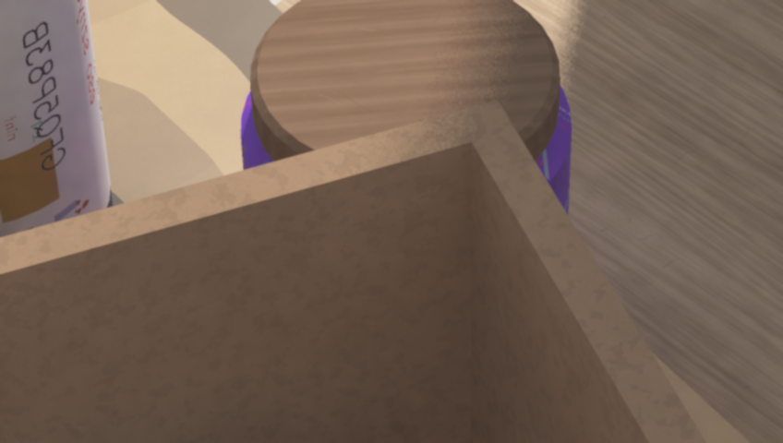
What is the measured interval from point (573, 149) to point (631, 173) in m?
0.02

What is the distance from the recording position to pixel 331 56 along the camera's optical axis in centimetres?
72.1

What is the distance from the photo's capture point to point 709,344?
0.82 m

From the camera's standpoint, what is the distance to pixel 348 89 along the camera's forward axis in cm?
71.1

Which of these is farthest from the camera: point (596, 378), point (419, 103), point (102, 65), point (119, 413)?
point (102, 65)

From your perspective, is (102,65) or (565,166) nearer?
(565,166)

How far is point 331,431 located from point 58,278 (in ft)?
0.33

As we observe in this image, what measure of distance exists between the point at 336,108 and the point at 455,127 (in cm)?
7.6

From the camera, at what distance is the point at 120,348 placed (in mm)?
637

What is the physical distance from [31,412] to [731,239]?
0.930ft

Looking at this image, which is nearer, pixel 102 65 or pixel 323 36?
pixel 323 36

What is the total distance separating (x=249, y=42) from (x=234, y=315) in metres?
0.28

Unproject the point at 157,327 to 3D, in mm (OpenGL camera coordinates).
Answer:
(-54, -25, -637)

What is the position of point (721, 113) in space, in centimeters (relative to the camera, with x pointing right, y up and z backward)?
(10.7, 3.5, -88.8)

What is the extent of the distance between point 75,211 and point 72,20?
0.213 ft

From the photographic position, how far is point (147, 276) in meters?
0.62

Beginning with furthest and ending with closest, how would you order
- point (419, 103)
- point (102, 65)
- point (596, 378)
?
point (102, 65), point (419, 103), point (596, 378)

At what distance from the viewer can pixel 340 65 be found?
2.356ft

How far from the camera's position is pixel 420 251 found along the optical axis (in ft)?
2.14

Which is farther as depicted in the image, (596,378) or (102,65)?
(102,65)

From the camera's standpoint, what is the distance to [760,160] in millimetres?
873

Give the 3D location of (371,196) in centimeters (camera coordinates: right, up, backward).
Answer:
(-0.5, 0.6, -63.3)

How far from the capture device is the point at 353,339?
0.67 metres
